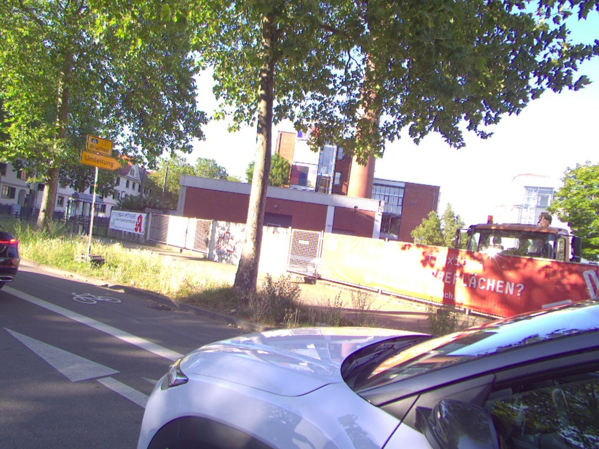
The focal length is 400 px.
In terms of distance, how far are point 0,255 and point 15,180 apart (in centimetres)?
6173

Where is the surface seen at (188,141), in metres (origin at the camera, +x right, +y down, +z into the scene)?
(-5.26, -3.65, 18.19)

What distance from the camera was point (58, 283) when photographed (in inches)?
321

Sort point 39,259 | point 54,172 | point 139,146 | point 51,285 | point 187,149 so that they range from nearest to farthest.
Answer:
point 51,285, point 39,259, point 54,172, point 187,149, point 139,146

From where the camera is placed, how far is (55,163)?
602 inches

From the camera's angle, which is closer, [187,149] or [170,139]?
[187,149]

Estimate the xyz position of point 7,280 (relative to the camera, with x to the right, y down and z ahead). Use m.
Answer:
(-4.53, 0.83, 5.85)

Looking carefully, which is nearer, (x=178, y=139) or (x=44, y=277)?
(x=44, y=277)

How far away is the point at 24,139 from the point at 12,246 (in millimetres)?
11703

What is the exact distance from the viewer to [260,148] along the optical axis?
8104mm

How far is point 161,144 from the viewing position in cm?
1924

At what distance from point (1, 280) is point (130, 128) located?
1455 centimetres

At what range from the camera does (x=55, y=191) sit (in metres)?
15.5

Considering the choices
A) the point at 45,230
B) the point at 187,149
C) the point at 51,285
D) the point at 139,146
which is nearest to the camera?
the point at 51,285

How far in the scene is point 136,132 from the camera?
64.5 ft

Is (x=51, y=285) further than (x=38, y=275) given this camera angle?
No

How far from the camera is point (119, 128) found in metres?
18.0

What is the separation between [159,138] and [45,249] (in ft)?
30.3

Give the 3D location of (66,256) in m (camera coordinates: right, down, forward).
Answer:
(-6.93, 0.89, 11.28)

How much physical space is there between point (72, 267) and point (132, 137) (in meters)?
11.4

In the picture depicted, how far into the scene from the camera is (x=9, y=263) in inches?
226

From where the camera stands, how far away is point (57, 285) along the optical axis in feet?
26.2

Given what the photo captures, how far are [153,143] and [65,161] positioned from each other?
14.5 feet
